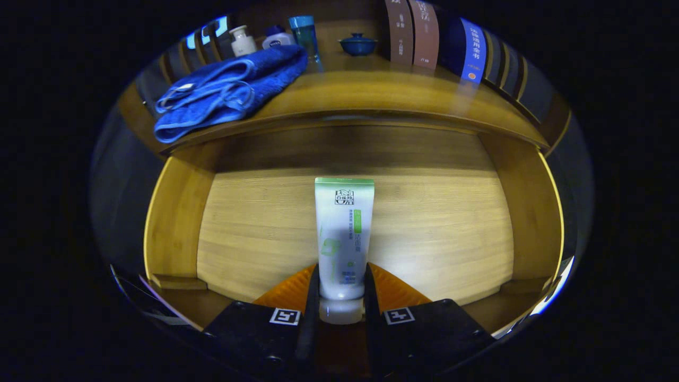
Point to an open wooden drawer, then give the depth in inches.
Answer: <441, 223>, 7.1 inches
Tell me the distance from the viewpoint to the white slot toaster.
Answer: Not in frame.
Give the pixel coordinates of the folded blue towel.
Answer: <228, 92>
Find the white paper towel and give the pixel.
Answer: Not found.
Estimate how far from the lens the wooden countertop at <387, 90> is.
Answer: 4.6 inches.
